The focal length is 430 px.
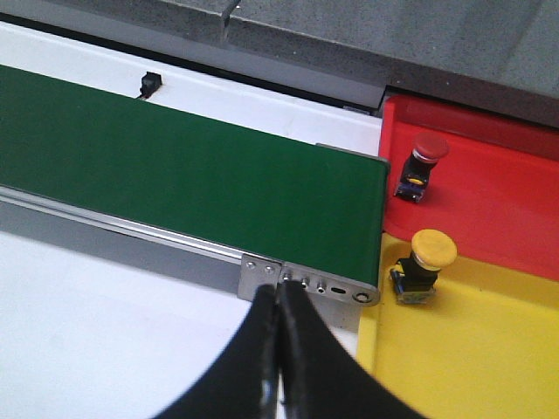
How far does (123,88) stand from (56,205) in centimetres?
27.4

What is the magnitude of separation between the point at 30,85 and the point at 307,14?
0.346m

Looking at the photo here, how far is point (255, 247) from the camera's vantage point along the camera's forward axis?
0.350 meters

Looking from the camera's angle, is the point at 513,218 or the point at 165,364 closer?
the point at 165,364

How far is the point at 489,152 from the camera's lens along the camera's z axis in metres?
0.575

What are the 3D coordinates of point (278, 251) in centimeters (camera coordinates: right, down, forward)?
(0.1, 4.3, 35.0)

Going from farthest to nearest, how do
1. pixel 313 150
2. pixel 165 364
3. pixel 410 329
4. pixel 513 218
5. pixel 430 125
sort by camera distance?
pixel 430 125 → pixel 513 218 → pixel 313 150 → pixel 410 329 → pixel 165 364

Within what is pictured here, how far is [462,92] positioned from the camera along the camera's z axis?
53.8 centimetres

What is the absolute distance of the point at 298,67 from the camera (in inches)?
23.08

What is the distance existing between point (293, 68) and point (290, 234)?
1.011 feet

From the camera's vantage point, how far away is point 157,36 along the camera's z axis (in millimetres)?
605

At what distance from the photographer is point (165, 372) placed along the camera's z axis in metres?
0.343

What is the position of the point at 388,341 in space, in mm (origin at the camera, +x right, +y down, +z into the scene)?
(98, 126, 382)

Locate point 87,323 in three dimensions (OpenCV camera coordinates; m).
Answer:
(-0.158, 0.103, 0.362)

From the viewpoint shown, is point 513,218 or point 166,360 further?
point 513,218

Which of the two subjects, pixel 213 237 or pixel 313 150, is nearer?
pixel 213 237

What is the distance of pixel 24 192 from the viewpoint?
0.358m

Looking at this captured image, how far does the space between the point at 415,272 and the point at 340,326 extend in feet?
0.270

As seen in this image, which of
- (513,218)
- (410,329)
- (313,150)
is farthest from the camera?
(513,218)

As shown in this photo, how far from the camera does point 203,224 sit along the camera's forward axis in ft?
1.174

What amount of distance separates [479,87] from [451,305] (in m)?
0.275

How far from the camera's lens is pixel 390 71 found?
54.2cm

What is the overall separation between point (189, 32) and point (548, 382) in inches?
21.81
